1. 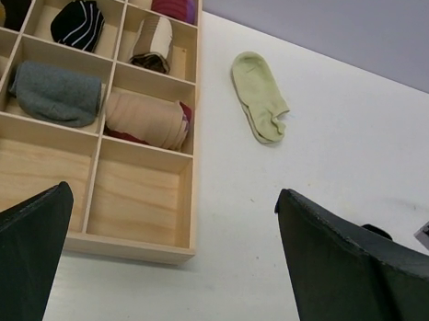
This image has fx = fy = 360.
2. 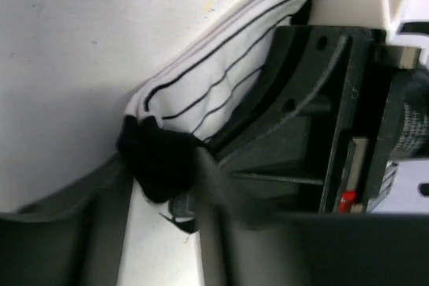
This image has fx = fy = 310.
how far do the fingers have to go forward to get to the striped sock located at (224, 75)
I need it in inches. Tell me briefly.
1.8 inches more.
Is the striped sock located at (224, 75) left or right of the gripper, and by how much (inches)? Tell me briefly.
That's 1.3 inches to the right.
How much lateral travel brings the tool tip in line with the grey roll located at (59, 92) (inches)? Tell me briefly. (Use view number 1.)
5.6 inches to the left, more or less.
